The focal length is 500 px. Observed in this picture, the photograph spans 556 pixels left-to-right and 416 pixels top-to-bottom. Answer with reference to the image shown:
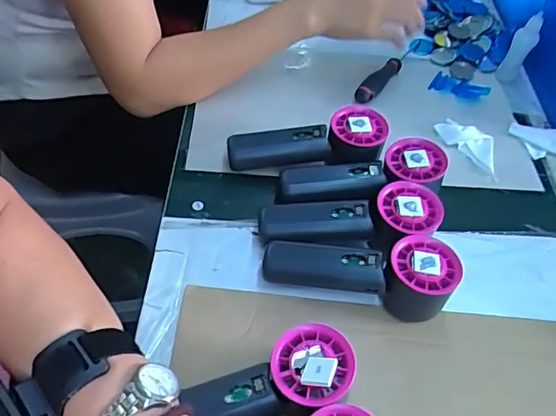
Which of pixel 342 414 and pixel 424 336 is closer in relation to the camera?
pixel 342 414

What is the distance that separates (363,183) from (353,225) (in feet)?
0.170

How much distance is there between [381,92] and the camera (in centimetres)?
61.0

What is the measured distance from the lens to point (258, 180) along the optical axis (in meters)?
0.518

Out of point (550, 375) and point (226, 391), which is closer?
point (226, 391)

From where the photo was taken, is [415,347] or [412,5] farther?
[412,5]

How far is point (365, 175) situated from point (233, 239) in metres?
0.139

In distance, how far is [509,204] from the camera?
521 millimetres

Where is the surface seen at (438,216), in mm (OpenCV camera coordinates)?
(139, 7, 438)

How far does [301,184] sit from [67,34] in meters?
0.368

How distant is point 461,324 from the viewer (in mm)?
431

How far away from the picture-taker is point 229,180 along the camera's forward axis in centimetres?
51.7

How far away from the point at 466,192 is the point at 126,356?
1.256ft

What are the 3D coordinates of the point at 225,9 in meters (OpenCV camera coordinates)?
(-0.077, -0.296, 0.749)

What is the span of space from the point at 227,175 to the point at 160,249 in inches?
4.29

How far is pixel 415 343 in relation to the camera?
0.420m

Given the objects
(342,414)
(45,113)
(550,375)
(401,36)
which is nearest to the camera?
(342,414)

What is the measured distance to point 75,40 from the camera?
24.84 inches

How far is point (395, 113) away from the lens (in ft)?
1.952

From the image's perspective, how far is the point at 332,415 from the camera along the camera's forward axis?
327mm

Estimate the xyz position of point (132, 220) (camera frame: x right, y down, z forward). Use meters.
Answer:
(-0.252, 0.021, 0.869)

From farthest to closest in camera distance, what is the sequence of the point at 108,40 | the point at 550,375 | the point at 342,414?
the point at 108,40 > the point at 550,375 > the point at 342,414

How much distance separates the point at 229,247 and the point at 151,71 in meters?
0.219
